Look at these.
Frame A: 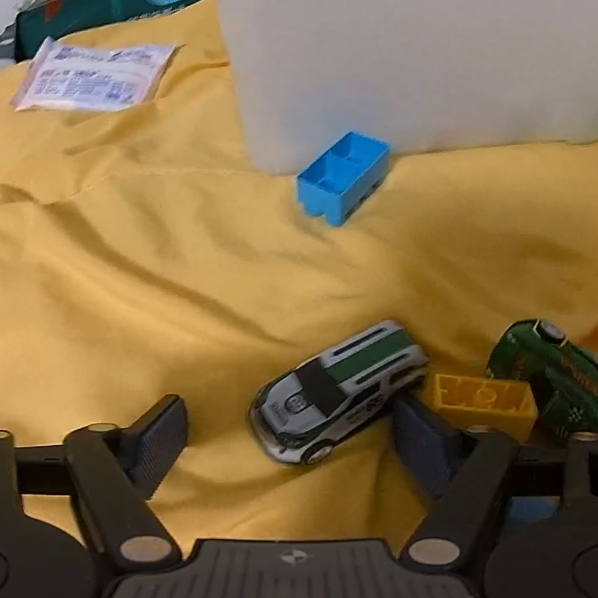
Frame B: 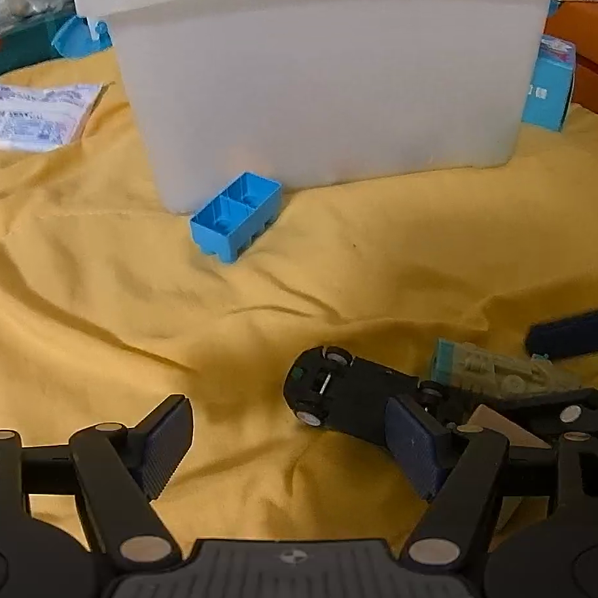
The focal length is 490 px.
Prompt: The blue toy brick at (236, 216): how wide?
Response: 30 millimetres

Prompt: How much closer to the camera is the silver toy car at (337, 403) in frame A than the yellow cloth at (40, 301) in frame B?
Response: 79 millimetres

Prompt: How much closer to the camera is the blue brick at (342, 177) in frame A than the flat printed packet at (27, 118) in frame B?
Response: 115 millimetres

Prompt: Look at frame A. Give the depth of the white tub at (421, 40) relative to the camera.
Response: 204 millimetres

